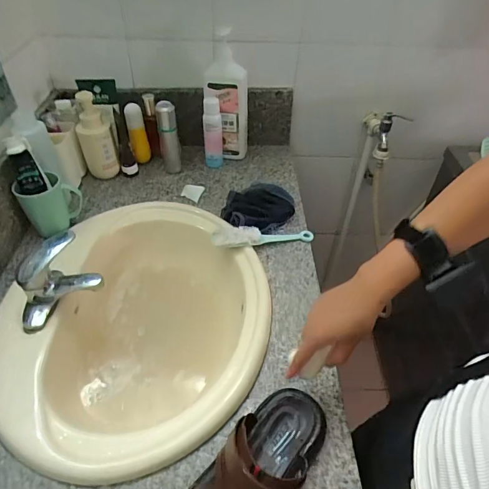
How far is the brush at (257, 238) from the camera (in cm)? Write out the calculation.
Edge pixels: (212, 238), (312, 234)
Real size parallel to the image plane: about 20.1 cm
Size in the image = sqrt((312 - 212)^2 + (238 - 234)^2) = 100 px
Focal length: about 390 px
Distance from the camera = focal length * real size / size in the image = 390 * 20.1 / 100 = 78.4 cm
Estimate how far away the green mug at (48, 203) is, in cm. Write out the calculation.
Edge pixels: (14, 181), (48, 238)
Real size parallel to the image plane: about 13.4 cm
Size in the image = sqrt((48 - 14)^2 + (238 - 181)^2) = 66 px
Distance from the camera = focal length * real size / size in the image = 390 * 13.4 / 66 = 79.2 cm
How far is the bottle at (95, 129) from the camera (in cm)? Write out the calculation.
Edge pixels: (84, 90), (105, 180)
Real size parallel to the image plane: about 21.2 cm
Size in the image = sqrt((105 - 84)^2 + (180 - 90)^2) = 92 px
Distance from the camera = focal length * real size / size in the image = 390 * 21.2 / 92 = 89.9 cm
